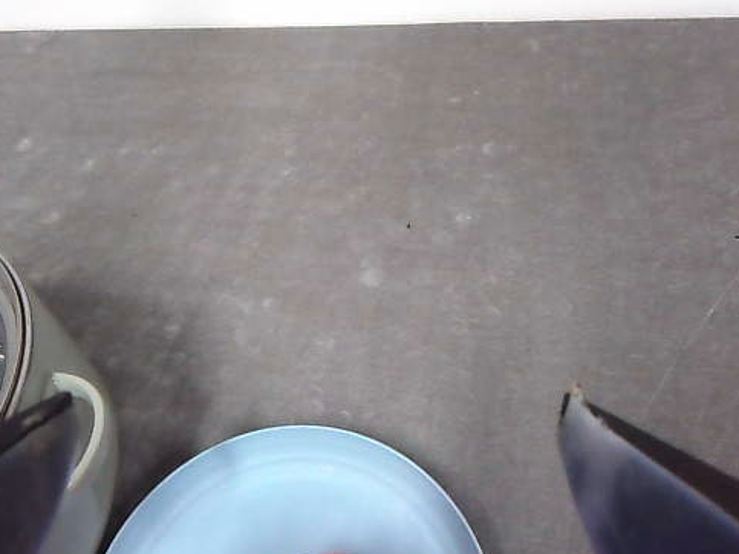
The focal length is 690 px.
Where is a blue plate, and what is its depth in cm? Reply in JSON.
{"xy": [273, 498], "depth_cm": 38.5}
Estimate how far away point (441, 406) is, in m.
0.414
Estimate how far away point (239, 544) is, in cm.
37.2
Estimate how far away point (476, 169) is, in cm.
54.5
